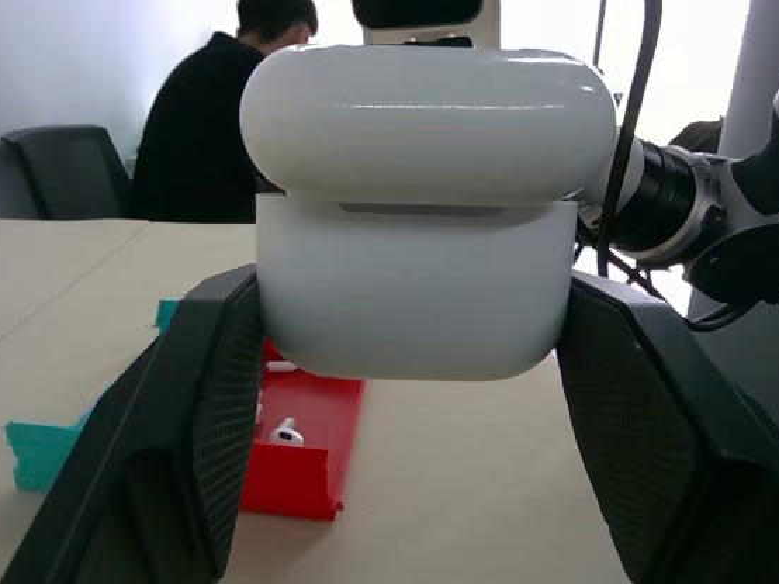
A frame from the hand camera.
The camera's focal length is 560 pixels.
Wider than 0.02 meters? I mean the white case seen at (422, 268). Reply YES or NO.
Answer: YES
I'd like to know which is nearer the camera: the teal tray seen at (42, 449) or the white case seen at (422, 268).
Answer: white case
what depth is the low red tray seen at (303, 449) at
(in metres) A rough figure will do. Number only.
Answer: 0.24
